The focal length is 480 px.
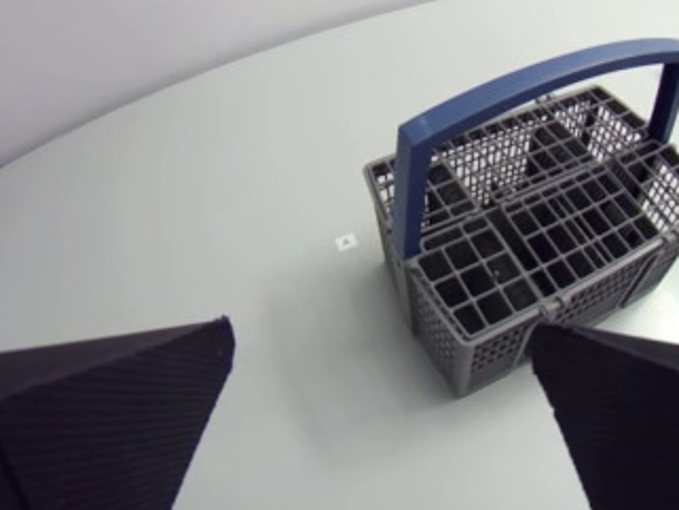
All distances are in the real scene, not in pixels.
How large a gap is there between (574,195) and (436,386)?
6.84 inches

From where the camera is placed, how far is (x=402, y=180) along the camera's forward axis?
0.758ft

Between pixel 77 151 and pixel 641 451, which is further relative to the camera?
pixel 77 151

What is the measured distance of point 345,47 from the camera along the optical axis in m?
0.621

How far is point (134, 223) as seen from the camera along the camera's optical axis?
1.648ft

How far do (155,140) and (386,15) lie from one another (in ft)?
1.257

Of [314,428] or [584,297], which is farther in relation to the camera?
[314,428]

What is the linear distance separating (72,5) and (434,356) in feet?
1.998

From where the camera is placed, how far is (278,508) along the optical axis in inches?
12.64

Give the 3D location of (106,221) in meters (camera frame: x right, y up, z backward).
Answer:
(-0.272, 0.034, -0.512)

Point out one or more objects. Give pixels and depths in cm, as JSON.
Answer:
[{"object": "basket", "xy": [540, 240], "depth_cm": 27.5}]

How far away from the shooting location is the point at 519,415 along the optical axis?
0.328 meters

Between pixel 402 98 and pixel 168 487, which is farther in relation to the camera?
pixel 402 98

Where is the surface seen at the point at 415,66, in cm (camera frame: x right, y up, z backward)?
(9.5, 23.9, -57.2)

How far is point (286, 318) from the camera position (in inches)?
16.07

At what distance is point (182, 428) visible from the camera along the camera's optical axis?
0.085 m

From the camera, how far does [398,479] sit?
32.0 centimetres

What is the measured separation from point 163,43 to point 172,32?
0.81 inches
